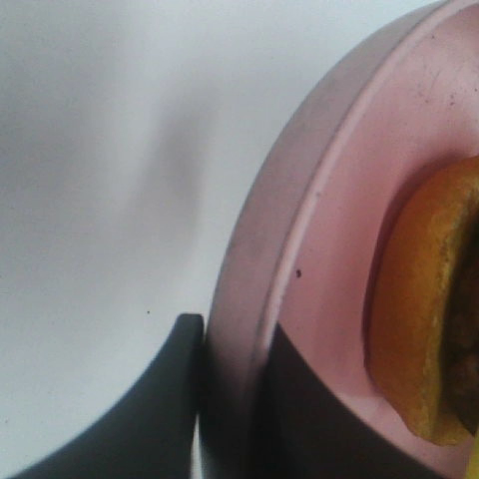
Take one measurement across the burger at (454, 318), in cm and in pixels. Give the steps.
Real size ~ 8.6 cm
Edge pixels: (454, 163), (454, 443)
Size in the image = 443 - 163 = 280 px
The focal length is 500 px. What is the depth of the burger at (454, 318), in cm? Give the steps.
Depth = focal length * real size / size in the image = 500 * 8.6 / 280 = 15.4 cm
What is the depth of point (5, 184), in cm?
19.9
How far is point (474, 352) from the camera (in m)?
0.14
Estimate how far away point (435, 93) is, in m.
0.15
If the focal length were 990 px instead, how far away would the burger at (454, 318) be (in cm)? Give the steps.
Depth = focal length * real size / size in the image = 990 * 8.6 / 280 = 30.4 cm
